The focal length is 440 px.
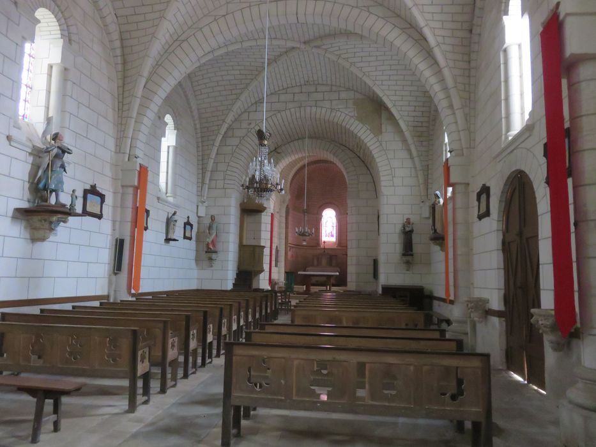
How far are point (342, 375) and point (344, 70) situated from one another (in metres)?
11.1

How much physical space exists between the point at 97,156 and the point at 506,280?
25.2 feet

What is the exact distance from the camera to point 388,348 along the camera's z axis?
3.64 m

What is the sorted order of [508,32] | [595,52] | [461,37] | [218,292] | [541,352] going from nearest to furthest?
[595,52] < [541,352] < [508,32] < [461,37] < [218,292]

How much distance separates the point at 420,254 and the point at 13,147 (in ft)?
33.8

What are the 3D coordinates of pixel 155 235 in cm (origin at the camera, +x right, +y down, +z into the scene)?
(-357, 31, 1092)

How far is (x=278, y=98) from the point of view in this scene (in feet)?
47.1

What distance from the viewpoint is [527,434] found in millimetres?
3742

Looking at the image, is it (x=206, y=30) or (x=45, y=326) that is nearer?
(x=45, y=326)

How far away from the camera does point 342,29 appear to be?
10.6 m

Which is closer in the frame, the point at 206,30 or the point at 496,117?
the point at 496,117

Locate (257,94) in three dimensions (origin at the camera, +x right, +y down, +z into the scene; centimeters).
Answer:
(-129, -409, 1378)

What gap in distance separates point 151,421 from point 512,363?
5.06 meters

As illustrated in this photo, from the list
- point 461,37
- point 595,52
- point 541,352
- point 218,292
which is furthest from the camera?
point 218,292

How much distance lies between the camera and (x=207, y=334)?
19.5ft

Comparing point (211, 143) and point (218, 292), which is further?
point (211, 143)

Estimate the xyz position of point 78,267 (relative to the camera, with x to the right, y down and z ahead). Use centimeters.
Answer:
(-401, 81, 798)

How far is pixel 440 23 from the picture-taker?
27.2 ft

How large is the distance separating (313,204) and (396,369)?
2400 cm

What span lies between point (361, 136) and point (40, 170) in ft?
31.0

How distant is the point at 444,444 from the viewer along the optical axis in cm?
340

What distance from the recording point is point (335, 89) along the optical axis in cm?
1407

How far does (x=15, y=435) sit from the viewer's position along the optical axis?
3.38 m
